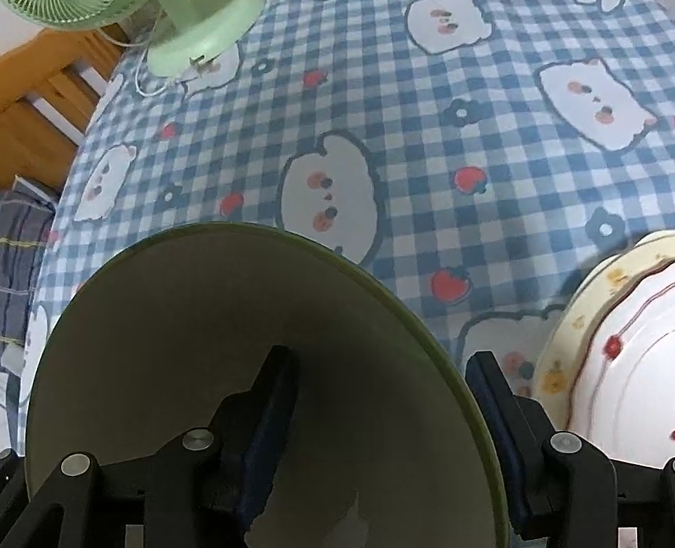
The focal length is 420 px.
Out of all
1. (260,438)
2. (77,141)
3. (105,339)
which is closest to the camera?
(260,438)

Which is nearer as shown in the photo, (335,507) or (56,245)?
(335,507)

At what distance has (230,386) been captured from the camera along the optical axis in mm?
131

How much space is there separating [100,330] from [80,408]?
0.03 m

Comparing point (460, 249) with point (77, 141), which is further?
point (77, 141)

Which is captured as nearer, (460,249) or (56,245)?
(460,249)

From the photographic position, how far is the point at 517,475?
0.07 metres

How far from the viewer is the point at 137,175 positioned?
1.275 ft

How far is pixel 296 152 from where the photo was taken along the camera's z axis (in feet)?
1.09

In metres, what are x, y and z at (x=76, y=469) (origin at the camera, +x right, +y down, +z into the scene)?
(-0.055, 0.041, 0.069)

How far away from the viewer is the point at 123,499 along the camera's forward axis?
6.8 centimetres

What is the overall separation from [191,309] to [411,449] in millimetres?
71

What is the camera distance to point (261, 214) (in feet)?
1.04

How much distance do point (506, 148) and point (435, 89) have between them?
0.271 feet

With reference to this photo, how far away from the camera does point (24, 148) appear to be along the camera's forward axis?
0.74 metres

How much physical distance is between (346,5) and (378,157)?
0.23m

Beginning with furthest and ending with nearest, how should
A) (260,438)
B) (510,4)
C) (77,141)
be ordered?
(77,141), (510,4), (260,438)

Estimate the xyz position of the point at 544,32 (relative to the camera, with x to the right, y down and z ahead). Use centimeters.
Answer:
(18.4, -21.9, 30.5)

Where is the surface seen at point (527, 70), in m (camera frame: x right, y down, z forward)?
(0.154, -0.168, 0.295)

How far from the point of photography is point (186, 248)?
0.10m

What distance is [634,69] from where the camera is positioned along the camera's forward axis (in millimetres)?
265

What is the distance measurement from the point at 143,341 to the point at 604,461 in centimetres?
12.3

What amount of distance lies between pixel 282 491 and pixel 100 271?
9.1 centimetres
